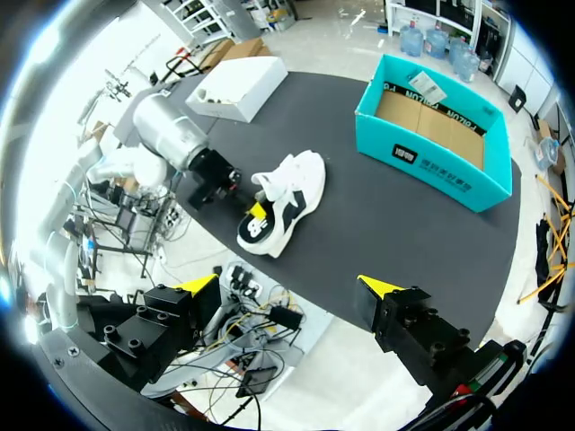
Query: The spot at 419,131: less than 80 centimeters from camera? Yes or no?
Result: yes
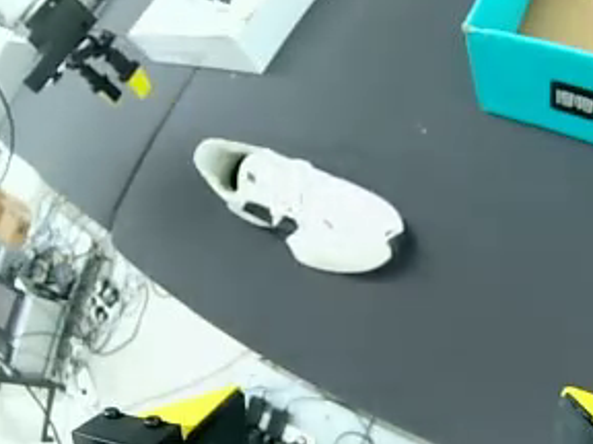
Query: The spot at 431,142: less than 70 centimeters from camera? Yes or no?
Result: yes
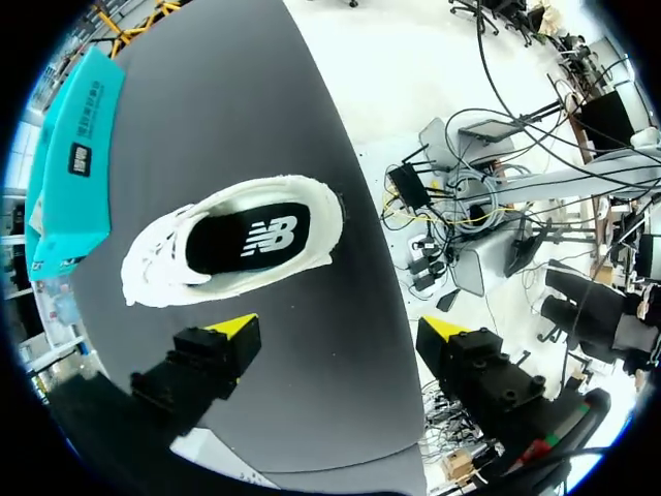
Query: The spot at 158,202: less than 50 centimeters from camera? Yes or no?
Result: yes
